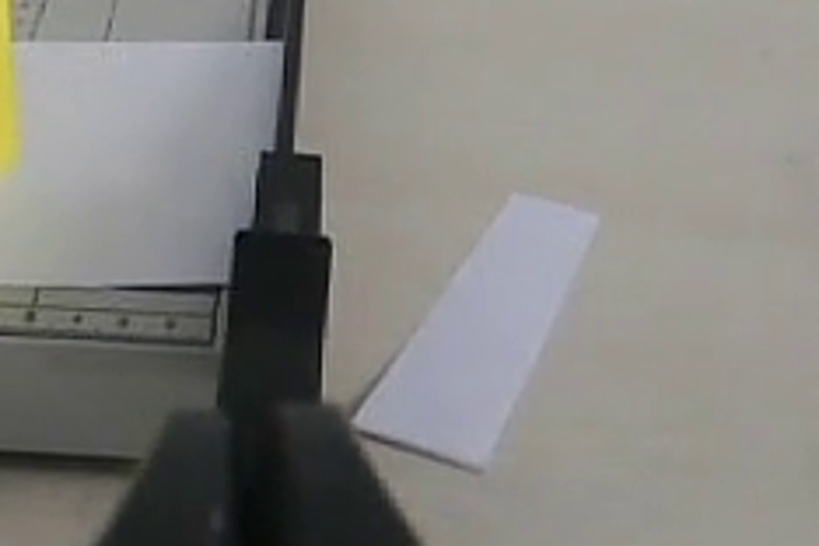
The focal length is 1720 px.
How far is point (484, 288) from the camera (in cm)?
44.2
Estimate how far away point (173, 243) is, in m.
0.394
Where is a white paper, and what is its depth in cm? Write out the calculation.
Location: (449, 390)
Edges: (434, 302), (541, 355)
Span in the image = sqrt((541 - 434)^2 + (355 - 302)^2) = 119 px
True span: about 3.0 cm
Depth = focal length * true span / span in the image = 1720 * 3.0 / 119 = 43.4 cm
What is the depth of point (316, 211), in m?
0.363
